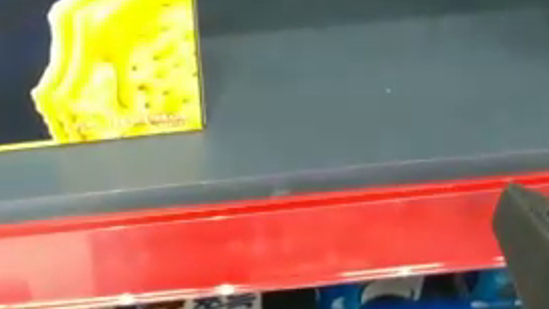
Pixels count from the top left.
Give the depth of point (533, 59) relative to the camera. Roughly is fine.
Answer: The depth is 36cm.
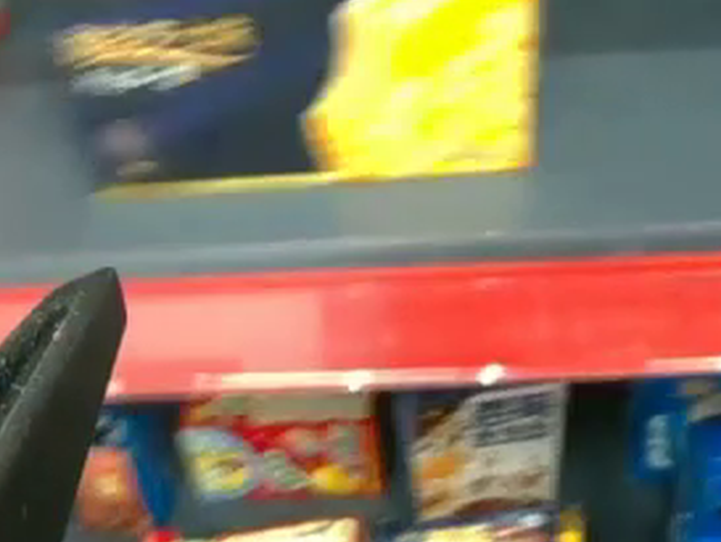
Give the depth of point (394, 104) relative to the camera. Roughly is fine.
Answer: The depth is 30cm.
